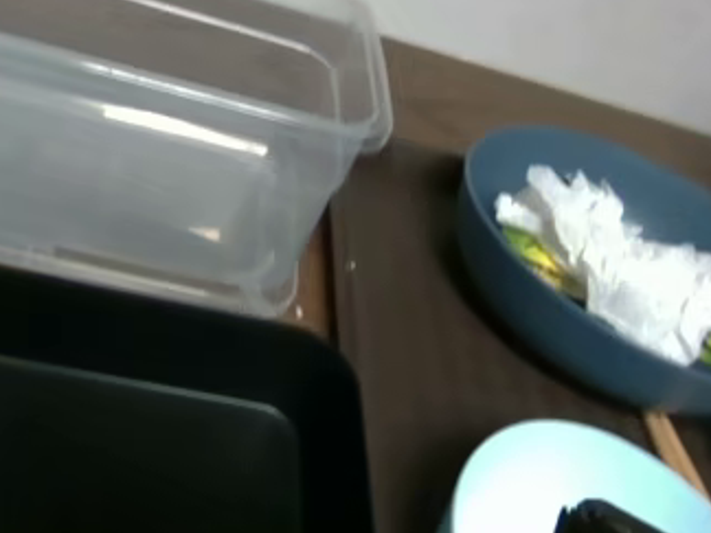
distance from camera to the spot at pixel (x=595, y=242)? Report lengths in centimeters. 38.4 centimeters
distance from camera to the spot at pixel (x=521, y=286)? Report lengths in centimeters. 34.4 centimeters
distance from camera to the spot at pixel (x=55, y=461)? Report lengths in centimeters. 23.4 centimeters
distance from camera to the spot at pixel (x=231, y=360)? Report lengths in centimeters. 27.3 centimeters
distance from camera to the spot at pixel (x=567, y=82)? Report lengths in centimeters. 64.8 centimeters
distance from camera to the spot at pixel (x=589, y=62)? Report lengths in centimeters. 63.7 centimeters
